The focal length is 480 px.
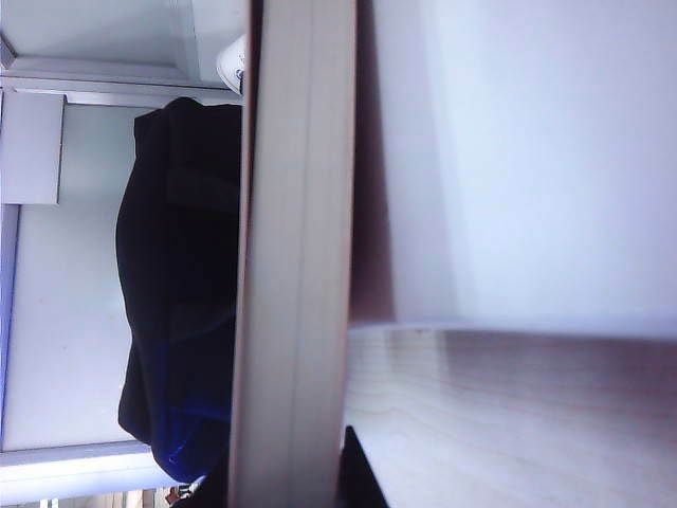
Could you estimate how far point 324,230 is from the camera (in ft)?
0.24

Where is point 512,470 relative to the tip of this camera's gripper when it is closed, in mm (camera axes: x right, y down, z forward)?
(67, 38, 70)

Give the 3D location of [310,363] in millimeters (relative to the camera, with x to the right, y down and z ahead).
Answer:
(-5, 17, 72)

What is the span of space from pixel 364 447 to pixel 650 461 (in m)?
0.27

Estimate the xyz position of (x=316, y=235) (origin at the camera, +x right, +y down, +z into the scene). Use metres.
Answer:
(-0.004, -0.003, 0.073)

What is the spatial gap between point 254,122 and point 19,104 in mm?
858

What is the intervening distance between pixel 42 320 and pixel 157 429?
0.53m

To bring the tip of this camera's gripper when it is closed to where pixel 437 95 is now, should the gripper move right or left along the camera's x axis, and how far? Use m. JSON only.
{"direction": "right", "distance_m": 0.024}

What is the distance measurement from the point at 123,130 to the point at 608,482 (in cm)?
83.9

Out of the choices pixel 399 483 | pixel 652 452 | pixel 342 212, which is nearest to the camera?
pixel 342 212

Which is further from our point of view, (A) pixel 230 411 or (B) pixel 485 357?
(A) pixel 230 411

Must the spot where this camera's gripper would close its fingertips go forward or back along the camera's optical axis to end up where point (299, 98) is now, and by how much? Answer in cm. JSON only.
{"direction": "back", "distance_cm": 2.1}

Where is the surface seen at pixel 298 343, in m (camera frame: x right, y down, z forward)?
(-0.007, 0.014, 0.072)

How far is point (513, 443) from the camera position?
165 mm

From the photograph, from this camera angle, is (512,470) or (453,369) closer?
(512,470)

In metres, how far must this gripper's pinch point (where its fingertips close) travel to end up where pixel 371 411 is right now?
0.25

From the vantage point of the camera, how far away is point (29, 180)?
2.398 feet

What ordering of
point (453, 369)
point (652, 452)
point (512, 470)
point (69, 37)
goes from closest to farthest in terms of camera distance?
point (652, 452), point (512, 470), point (453, 369), point (69, 37)

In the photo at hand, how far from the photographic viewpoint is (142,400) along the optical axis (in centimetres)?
32.2

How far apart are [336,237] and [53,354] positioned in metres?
0.77

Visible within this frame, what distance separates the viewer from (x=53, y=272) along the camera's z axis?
72.5 centimetres

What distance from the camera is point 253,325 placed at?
0.07 m

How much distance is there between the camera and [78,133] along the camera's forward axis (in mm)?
776

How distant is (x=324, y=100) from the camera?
0.07 m

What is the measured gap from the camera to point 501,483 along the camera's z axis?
0.569 feet

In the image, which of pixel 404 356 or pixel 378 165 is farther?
pixel 404 356
